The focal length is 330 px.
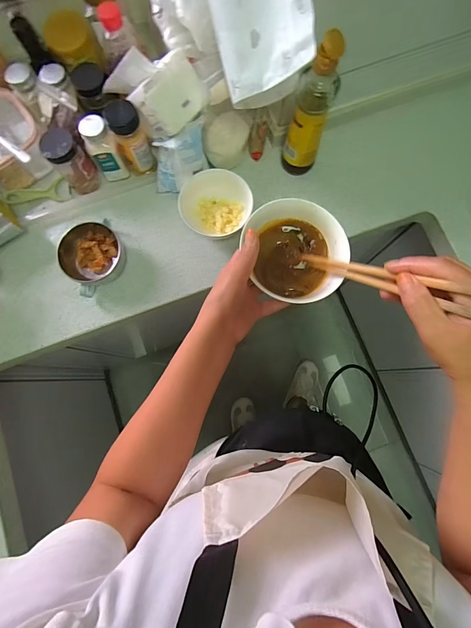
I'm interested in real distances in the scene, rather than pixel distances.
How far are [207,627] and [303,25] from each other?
560mm

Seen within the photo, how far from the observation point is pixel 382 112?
2.167 ft

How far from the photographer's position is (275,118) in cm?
62.7

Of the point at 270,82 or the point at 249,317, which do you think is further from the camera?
the point at 270,82

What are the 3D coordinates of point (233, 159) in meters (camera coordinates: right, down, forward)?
(-0.004, -0.292, 0.616)

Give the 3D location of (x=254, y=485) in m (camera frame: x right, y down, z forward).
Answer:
(0.016, 0.145, 0.275)

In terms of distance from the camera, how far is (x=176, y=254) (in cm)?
61.0

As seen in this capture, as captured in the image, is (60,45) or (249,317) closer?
(249,317)

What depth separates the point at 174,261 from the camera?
609 mm

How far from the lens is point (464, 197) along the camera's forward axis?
0.647 meters

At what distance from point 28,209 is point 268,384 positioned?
1065mm

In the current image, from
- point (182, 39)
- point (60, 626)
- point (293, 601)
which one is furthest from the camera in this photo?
point (182, 39)

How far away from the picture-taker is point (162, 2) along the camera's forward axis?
45.9cm

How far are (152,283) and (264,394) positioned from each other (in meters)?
0.920

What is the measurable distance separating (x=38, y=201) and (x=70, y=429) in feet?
2.351

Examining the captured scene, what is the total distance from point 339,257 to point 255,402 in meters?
1.087

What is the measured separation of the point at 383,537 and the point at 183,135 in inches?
22.42

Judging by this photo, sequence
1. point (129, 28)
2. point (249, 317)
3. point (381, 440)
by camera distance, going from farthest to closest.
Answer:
point (381, 440) → point (129, 28) → point (249, 317)

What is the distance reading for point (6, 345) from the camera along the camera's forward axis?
1.958 ft

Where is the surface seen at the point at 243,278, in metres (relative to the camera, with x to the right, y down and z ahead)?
(0.009, -0.039, 0.352)

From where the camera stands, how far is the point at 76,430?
3.504 ft

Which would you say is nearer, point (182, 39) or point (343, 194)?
point (182, 39)

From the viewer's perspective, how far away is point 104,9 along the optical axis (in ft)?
1.625
